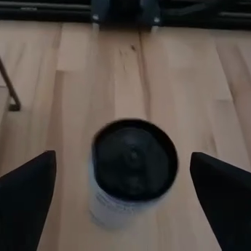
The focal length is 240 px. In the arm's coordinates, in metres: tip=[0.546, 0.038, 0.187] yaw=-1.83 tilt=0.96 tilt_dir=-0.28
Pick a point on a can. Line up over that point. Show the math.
Can: pixel (132, 170)
Where the gripper would land: (123, 186)
Error right in the picture ≈ 0.006 m
Error up in the picture ≈ 0.010 m
Picture right, in the arm's axes = (cos(yaw), sin(yaw)) = (cos(-1.83), sin(-1.83)) = (-0.256, -0.967)
Picture up, in the arm's axes = (-sin(yaw), cos(yaw)) = (0.967, -0.256)
Move = error right · picture right + error up · picture up = 0.006 · (-0.256, -0.967) + 0.010 · (0.967, -0.256) = (0.008, -0.008) m
Target = tip + move = (0.546, 0.038) + (0.008, -0.008) = (0.554, 0.030) m
Length of the move = √(0.008² + (-0.008)²) = 0.011 m
Lined up already (within 0.02 m)? 0.011 < 0.02, so yes
